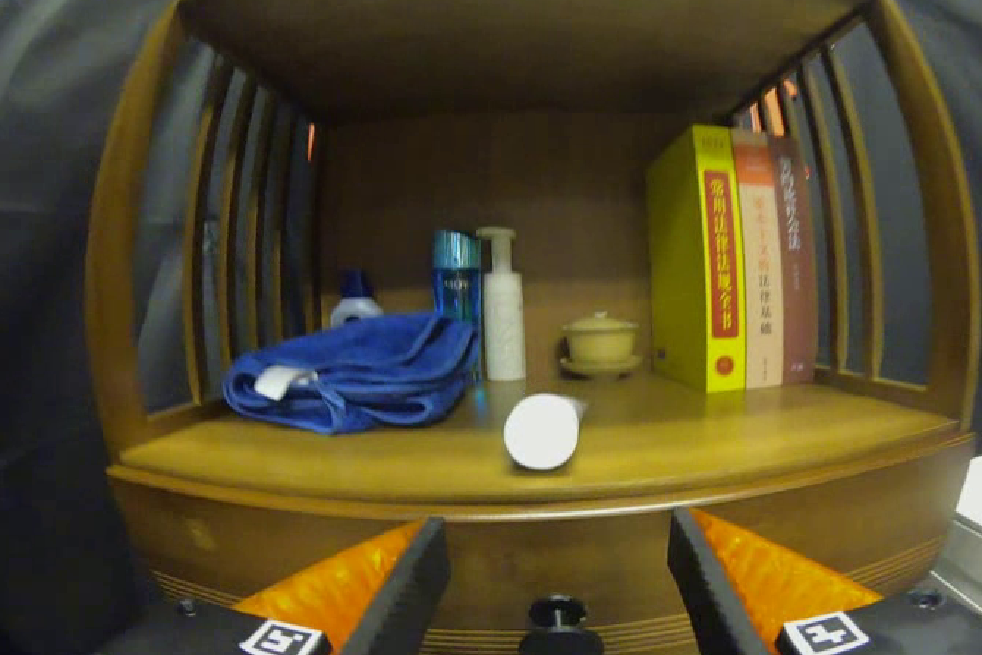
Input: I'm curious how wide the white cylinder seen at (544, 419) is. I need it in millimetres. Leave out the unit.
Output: 39
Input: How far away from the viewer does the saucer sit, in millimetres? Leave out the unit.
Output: 546
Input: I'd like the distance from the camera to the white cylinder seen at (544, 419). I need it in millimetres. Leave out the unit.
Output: 252
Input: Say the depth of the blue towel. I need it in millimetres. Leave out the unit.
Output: 360
